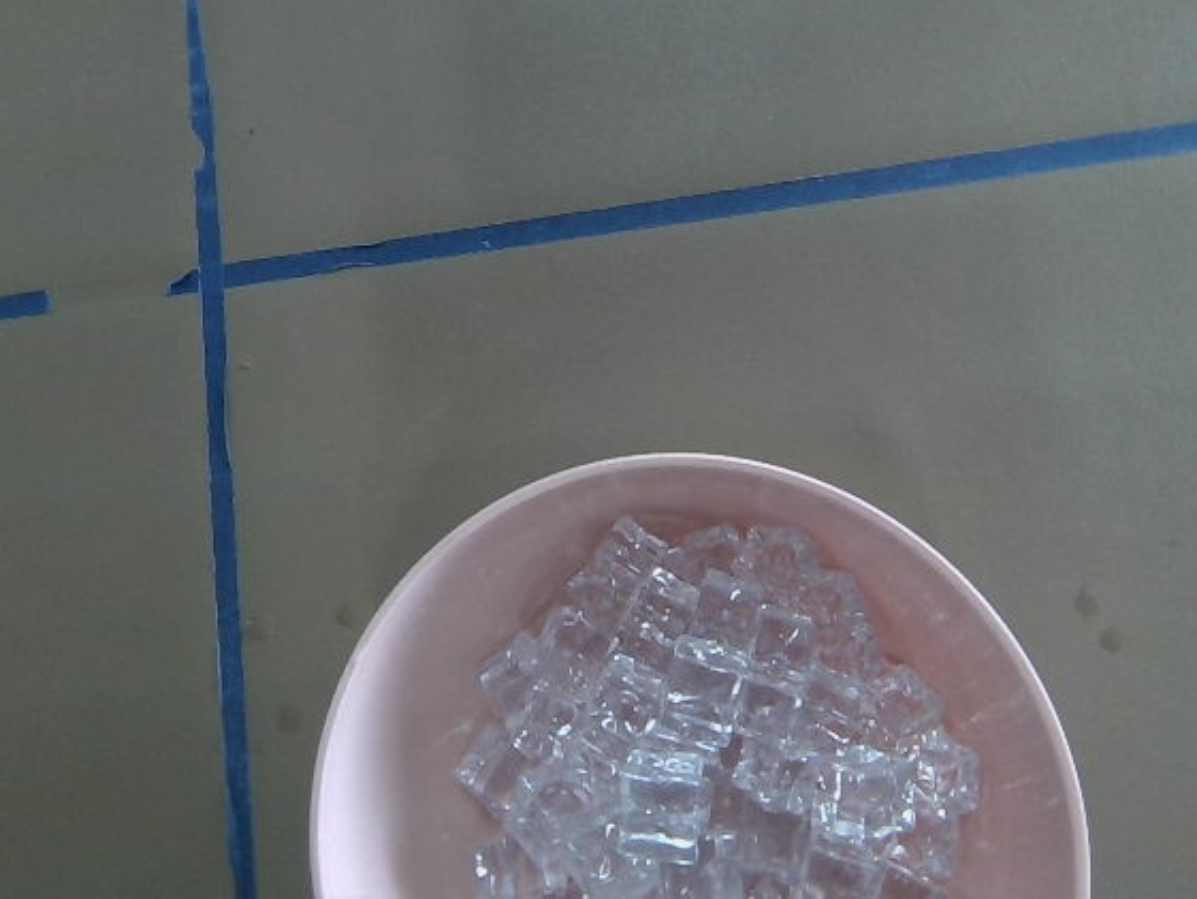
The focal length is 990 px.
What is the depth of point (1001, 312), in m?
0.35
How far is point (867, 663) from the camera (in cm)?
31.3
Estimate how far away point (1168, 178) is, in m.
0.35
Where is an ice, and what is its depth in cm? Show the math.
Position in the image: (664, 791)
Opposite edges: (621, 806), (709, 806)
Size in the image = 709 − 621 = 88 px
True size ≈ 2.7 cm
Distance = focal length × true size / size in the image = 990 × 2.7 / 88 = 30.4 cm
